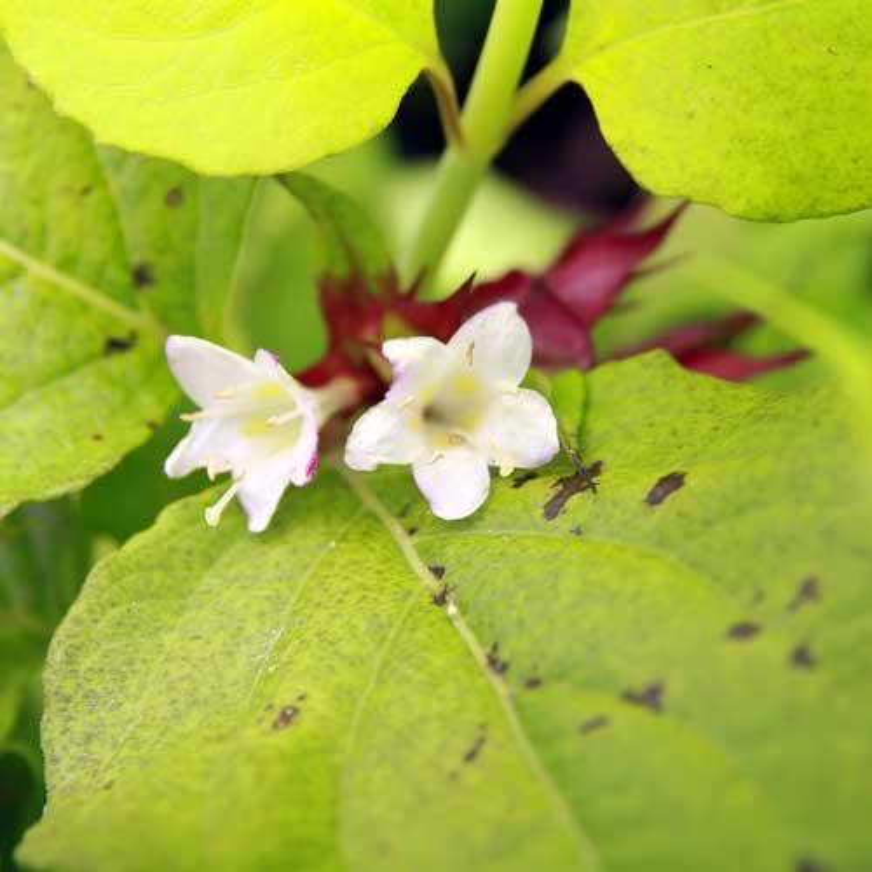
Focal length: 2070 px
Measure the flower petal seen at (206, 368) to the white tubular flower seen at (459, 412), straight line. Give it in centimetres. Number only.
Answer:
2.3
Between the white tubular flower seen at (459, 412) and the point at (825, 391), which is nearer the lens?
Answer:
point at (825, 391)
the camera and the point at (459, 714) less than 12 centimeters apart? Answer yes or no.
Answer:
no
